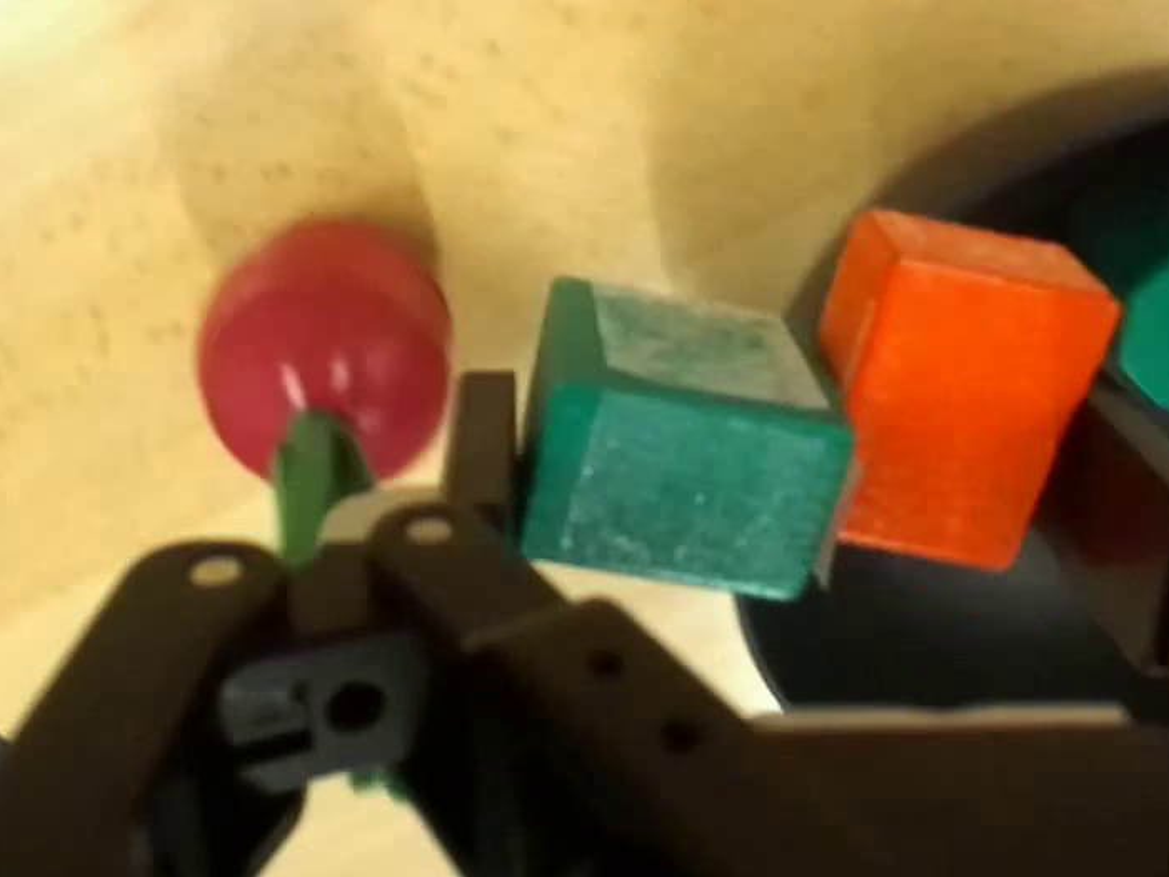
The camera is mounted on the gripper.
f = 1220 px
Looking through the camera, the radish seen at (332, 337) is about 22.6 centimeters away.
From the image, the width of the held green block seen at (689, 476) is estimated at 3.8 centimeters.
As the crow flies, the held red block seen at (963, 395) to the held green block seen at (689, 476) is 3.6 centimeters.
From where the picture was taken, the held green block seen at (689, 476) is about 14.4 centimeters away.
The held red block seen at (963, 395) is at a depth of 15.0 centimeters.
